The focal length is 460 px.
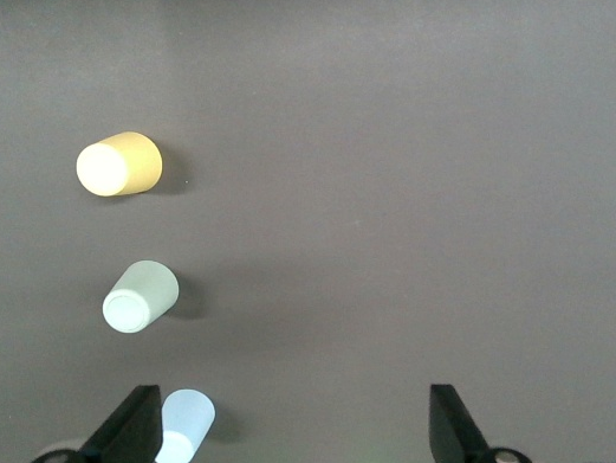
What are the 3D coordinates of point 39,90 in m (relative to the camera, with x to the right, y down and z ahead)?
(-0.325, -0.171, 0.559)

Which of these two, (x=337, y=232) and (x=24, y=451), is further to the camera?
(x=24, y=451)

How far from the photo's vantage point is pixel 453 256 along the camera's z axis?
0.603 m

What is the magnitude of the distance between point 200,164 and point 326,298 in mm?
242

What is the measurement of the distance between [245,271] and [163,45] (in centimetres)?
29.4

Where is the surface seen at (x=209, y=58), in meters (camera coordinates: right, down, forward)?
(-0.116, -0.205, 0.547)

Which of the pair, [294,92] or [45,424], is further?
[45,424]

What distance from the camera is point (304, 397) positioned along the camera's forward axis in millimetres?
658

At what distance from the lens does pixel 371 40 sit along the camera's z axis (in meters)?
0.539

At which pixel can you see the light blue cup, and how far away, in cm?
[185,429], 59.0 cm

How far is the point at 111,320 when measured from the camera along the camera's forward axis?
53.0 cm

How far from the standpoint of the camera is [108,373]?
0.653 metres

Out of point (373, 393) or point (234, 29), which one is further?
point (373, 393)

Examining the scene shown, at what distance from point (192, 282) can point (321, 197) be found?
208 millimetres

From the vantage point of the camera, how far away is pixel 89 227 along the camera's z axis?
1.972 ft

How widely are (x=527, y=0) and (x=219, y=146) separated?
1.318ft

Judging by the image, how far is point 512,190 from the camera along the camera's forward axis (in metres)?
0.580

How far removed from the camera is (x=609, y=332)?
627 mm
